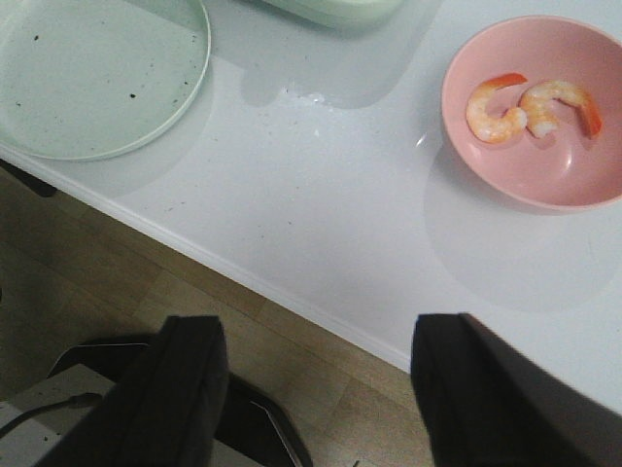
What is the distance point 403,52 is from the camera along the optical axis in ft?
1.243

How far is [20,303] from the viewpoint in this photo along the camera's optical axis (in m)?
1.113

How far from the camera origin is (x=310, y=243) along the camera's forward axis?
333 millimetres

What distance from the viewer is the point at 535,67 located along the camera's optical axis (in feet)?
1.112

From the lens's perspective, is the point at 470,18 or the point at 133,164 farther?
the point at 470,18

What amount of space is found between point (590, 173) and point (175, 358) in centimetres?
31.1

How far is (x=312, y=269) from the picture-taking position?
0.327 m

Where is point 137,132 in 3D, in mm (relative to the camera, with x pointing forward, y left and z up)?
(353, 125, 66)

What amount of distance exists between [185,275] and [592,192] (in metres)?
0.947

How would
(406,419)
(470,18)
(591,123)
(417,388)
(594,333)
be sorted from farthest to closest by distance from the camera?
(406,419), (470,18), (591,123), (594,333), (417,388)

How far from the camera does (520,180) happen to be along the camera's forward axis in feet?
1.093

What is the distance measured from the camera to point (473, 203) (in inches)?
13.35

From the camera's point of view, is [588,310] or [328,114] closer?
[588,310]

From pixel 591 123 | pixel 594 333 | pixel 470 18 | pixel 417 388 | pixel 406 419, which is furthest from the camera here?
pixel 406 419

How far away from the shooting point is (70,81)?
1.211 feet

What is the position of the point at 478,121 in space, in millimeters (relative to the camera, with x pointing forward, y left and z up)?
(339, -120, 71)

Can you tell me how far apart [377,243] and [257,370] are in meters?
0.794

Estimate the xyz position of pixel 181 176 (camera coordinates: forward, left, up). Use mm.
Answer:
(349, 92, 33)

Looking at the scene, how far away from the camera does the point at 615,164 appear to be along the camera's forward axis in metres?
0.307

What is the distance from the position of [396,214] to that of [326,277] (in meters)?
0.067

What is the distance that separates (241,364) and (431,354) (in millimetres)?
1007

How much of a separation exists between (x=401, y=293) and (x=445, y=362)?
228 mm
